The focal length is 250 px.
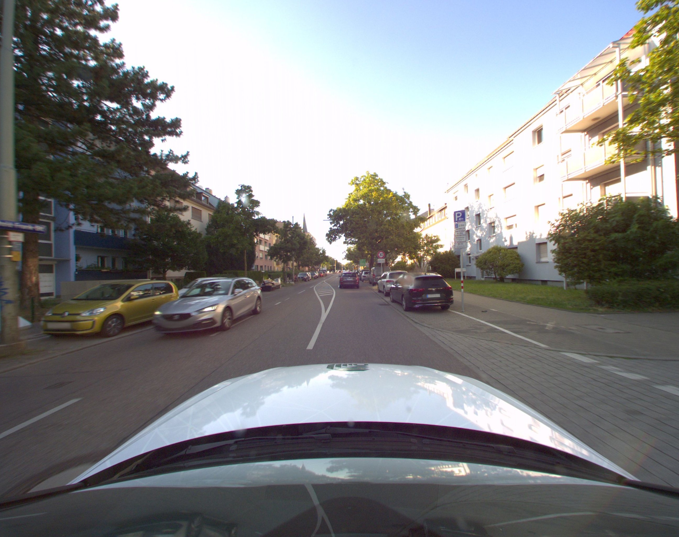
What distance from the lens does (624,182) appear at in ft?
41.7

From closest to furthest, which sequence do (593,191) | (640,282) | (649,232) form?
(640,282) < (649,232) < (593,191)

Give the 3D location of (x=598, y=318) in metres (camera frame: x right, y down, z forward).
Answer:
(7.08, 1.42, 7.08)

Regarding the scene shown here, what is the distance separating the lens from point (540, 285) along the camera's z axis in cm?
1639

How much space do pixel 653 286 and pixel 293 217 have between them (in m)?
31.5

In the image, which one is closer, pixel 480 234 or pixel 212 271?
pixel 480 234

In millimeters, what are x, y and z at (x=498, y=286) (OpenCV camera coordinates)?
(10225, 1262, 16861)

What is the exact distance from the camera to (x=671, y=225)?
29.9 ft

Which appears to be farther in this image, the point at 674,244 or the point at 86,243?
the point at 86,243

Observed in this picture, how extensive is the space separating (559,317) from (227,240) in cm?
1740

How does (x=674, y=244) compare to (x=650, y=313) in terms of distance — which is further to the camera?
(x=674, y=244)

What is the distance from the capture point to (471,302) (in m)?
11.0

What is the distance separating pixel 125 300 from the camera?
7.55 m

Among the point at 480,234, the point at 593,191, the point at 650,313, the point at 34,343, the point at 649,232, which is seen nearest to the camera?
the point at 34,343

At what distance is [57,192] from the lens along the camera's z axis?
7762mm

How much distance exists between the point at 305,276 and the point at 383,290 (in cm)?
2631

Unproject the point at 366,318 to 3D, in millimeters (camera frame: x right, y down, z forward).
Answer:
(691, 1619, 8012)

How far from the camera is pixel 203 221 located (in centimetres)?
3297

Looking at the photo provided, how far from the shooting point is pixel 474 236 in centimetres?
2871

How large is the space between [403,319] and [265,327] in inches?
163

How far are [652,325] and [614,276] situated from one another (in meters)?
4.45

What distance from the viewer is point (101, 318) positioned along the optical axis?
21.8 feet

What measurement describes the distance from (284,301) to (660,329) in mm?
12788
